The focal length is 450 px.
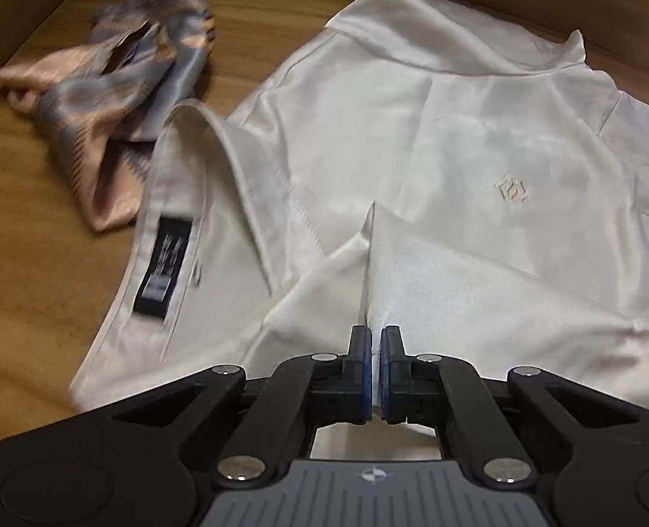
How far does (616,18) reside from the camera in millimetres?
366

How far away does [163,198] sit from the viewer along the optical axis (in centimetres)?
24.1

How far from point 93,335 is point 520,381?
0.703ft

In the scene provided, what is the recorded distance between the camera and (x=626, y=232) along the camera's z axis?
26.7 centimetres

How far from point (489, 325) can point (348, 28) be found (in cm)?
27.0

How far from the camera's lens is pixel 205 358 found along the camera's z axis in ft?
0.67

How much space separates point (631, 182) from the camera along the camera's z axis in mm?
291

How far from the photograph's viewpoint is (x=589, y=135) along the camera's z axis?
0.31 meters

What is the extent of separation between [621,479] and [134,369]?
207 millimetres

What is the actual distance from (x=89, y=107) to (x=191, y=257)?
11.1cm

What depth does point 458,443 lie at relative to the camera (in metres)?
0.07

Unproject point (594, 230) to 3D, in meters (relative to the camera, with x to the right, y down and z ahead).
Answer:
(0.182, -0.020, 0.270)

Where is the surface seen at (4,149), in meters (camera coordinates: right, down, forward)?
(-0.245, -0.077, 0.271)

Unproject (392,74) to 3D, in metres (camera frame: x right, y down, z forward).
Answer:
(0.049, -0.144, 0.323)

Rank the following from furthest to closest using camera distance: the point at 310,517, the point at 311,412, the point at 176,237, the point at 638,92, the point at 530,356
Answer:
the point at 638,92, the point at 176,237, the point at 530,356, the point at 311,412, the point at 310,517

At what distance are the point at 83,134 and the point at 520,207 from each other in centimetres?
27.1

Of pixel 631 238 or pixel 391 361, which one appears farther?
pixel 631 238

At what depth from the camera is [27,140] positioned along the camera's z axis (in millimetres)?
275

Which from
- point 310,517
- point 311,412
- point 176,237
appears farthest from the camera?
point 176,237

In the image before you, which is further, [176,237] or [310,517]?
[176,237]

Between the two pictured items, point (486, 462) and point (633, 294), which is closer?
point (486, 462)

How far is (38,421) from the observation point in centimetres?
20.0

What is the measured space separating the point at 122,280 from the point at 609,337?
0.25 m
